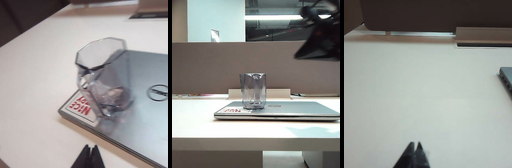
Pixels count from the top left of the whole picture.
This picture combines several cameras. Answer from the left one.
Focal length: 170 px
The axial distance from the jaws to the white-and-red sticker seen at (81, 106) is 7.7 inches.
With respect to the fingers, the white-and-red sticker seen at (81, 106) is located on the left.
